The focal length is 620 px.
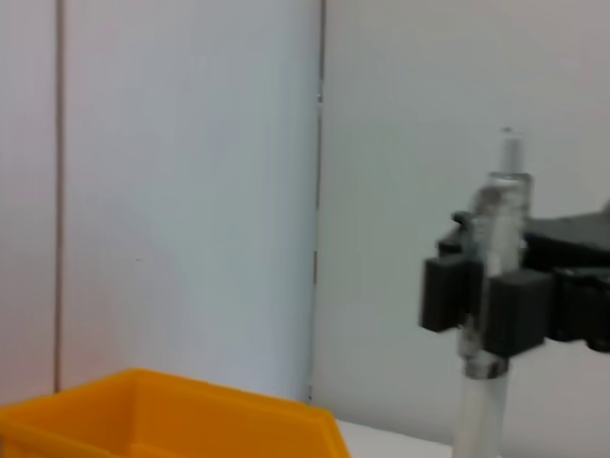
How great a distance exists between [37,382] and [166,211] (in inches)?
7.07

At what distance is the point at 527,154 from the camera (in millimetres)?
693

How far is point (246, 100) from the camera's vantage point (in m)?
0.656

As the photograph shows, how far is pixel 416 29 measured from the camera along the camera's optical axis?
748mm

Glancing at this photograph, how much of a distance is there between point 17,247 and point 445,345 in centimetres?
49.3

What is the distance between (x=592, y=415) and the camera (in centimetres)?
66.4

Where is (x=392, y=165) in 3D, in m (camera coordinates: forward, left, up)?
(0.765, -0.107, 0.078)

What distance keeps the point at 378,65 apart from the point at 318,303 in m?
0.312

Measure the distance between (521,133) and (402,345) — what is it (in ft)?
0.931

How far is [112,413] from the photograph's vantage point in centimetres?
49.2

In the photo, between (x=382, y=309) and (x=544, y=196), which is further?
(x=382, y=309)

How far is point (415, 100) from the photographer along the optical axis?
0.751 meters

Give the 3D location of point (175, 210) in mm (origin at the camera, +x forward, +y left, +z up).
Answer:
(566, 118, 17)

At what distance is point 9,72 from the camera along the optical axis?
0.408m

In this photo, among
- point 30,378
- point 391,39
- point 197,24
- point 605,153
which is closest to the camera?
point 30,378

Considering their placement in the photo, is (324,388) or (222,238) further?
(324,388)

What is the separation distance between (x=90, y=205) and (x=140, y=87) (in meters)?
0.110

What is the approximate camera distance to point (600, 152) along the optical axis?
0.661 meters

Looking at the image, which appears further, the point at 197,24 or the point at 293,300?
the point at 293,300

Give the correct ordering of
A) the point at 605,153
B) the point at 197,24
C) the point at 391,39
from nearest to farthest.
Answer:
the point at 197,24, the point at 605,153, the point at 391,39

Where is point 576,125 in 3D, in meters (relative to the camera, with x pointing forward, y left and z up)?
(0.670, -0.289, 0.110)

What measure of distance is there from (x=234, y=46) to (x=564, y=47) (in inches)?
13.82

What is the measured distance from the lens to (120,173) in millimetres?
503
